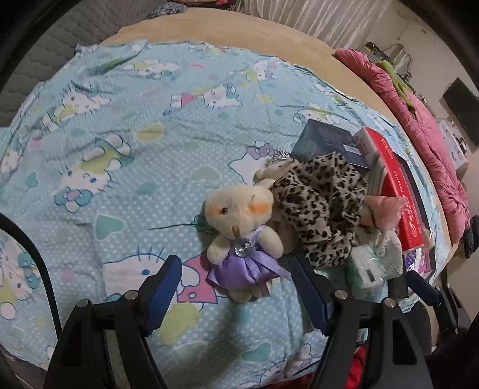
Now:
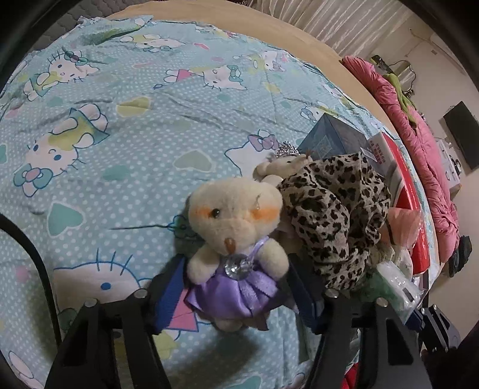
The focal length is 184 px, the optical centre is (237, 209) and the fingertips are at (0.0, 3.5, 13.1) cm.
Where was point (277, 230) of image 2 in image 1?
[273, 220]
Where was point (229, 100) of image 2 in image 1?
[228, 118]
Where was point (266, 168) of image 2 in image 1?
[263, 173]
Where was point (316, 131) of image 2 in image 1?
[304, 135]
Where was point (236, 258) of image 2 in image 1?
[242, 241]
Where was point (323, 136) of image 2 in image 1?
[309, 140]
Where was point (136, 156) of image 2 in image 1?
[160, 175]
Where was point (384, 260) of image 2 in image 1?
[371, 240]
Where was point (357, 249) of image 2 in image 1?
[339, 230]
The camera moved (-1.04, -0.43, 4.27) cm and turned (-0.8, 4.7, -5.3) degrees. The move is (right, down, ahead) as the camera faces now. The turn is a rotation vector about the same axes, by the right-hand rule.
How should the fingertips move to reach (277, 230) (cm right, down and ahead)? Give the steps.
Same point in image 1: (273, 220)
Lens distortion: too large to triangulate
Depth ≈ 12.0 cm
Right of the camera = (x − centre x) × depth / focal length = (277 − 237) × 12.0 / 184 = 2.6 cm
Down from the camera = (y − centre y) × depth / focal length = (230 − 209) × 12.0 / 184 = 1.4 cm
From the fingertips = (right, down, depth) − fingertips = (2.6, 1.4, 12.0) − (0.0, 3.5, 13.1) = (2.6, -2.1, -1.1) cm
Between the fingers? no
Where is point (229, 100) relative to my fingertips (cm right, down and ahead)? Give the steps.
Same point in image 1: (228, 118)
Lens distortion: too large to triangulate
Depth ≈ 19.3 cm
Right of the camera ≈ -1.0 cm
Down from the camera ≈ -13.0 cm
From the fingertips = (right, down, depth) − fingertips = (-1.0, -13.0, 19.3) − (0.0, 3.5, 13.1) = (-1.0, -16.5, 6.2) cm
Between the fingers? no
